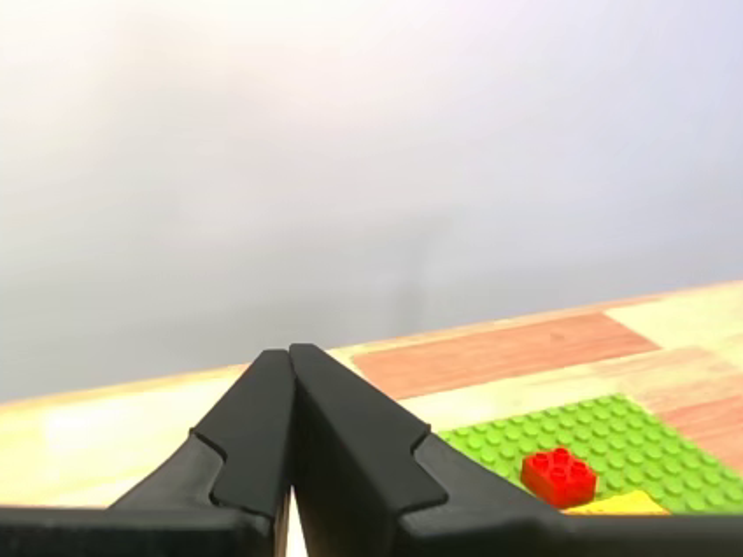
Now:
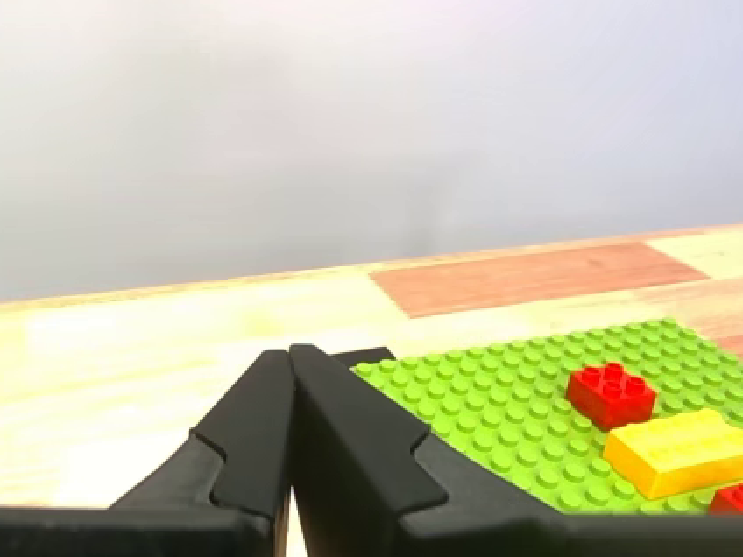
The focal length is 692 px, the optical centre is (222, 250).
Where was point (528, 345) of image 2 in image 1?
[490, 427]
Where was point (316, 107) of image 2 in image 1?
[304, 176]
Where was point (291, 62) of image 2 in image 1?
[279, 135]
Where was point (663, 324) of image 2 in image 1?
[614, 400]
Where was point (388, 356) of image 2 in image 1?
hidden
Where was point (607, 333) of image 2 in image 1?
[562, 412]
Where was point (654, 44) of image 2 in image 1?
[622, 100]
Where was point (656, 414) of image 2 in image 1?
[598, 493]
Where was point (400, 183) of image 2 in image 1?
[388, 241]
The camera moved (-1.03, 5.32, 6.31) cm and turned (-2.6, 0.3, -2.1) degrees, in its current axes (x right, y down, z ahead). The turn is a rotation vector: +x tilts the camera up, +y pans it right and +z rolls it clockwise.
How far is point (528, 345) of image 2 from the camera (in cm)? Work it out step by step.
In image 1: (490, 427)
Lens distortion: small
Without the rotation = (490, 427) rotated by (2.6, -0.3, 2.1) degrees = (477, 403)
Parallax in y = 403 − 345 = 58 px
Pixels from centre = 403 − 250 = 153 px
Depth = (focal length × move down − pixels from centre × move ahead) ÷ parallax = (692 × 5.32 − 153 × 6.31) ÷ 58 = (3681.44 − 965.43) ÷ 58 = 2716.01 ÷ 58 = 46.8 cm
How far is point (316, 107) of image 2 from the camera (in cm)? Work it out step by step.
In image 1: (304, 176)
Lens distortion: small
Without the rotation = (304, 176) rotated by (2.6, -0.3, 2.1) degrees = (304, 147)
Parallax in y = 147 − 107 = 40 px
Pixels from centre = 147 − 250 = -103 px
Depth = (focal length × move down − pixels from centre × move ahead) ÷ parallax = (692 × 5.32 − (-103) × 6.31) ÷ 40 = (3681.44 − (-649.93)) ÷ 40 = 4331.37 ÷ 40 = 108.3 cm
